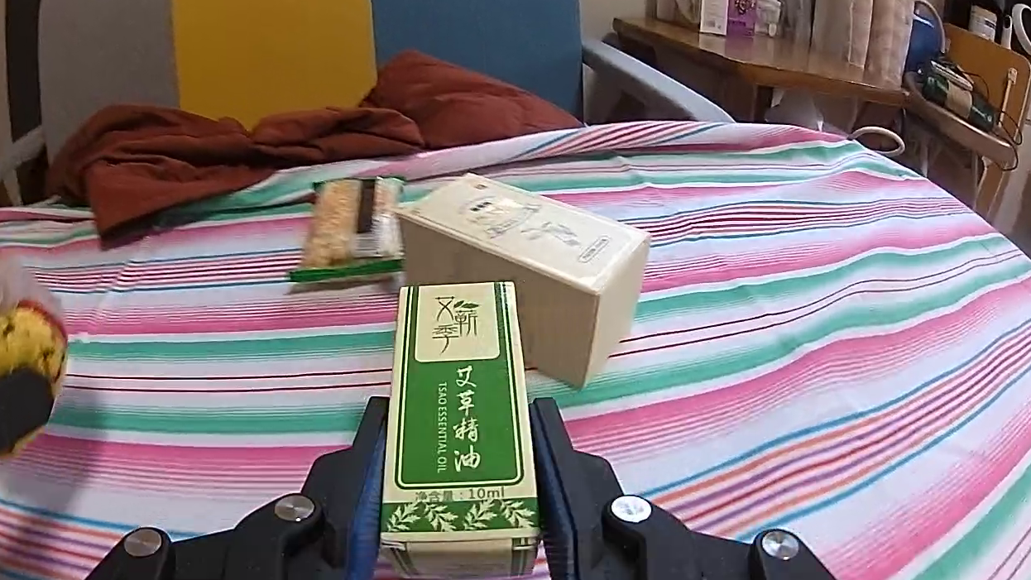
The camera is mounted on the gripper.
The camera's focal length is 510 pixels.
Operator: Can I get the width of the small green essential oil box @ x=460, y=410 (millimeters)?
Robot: about 30 mm
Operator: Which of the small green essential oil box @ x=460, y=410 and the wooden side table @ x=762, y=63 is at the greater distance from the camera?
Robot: the wooden side table
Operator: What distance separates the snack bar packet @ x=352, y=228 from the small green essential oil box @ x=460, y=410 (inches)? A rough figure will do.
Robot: about 7 in
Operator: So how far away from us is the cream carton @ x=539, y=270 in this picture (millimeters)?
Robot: about 183 mm
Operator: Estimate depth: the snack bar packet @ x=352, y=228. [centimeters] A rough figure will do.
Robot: about 27 cm
